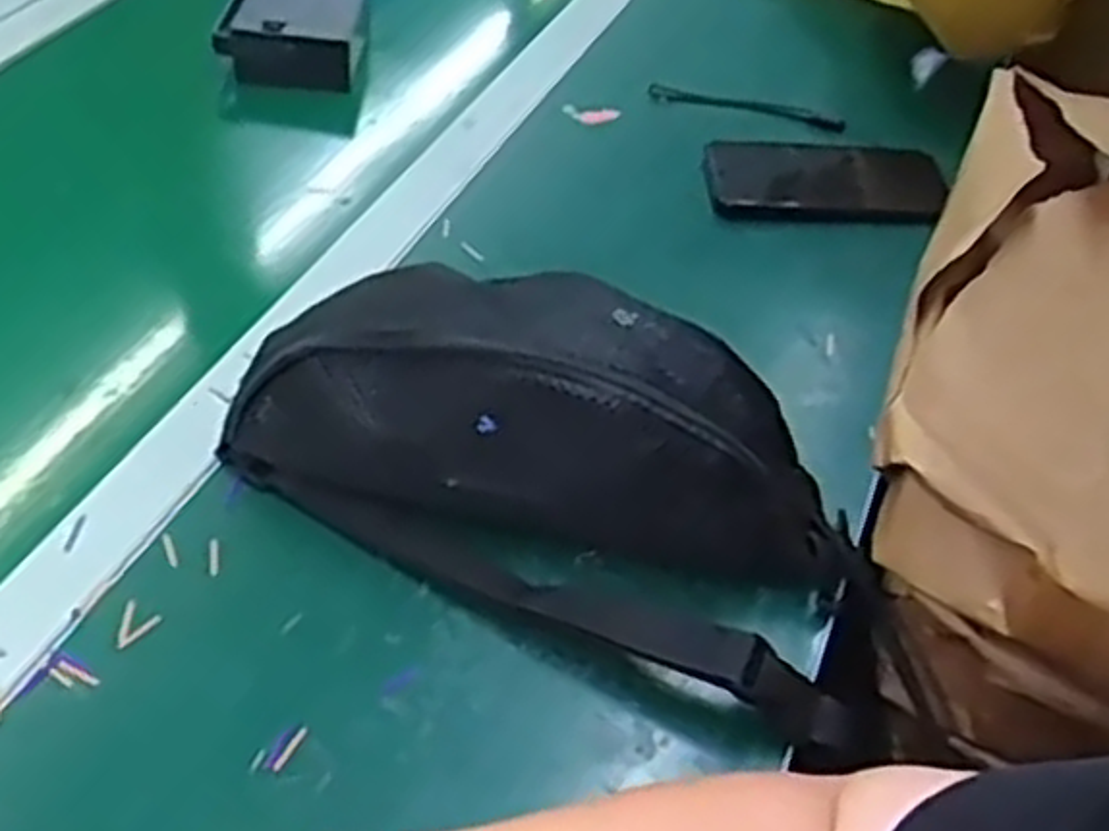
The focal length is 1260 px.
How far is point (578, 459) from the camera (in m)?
0.522
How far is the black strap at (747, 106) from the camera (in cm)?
89.4
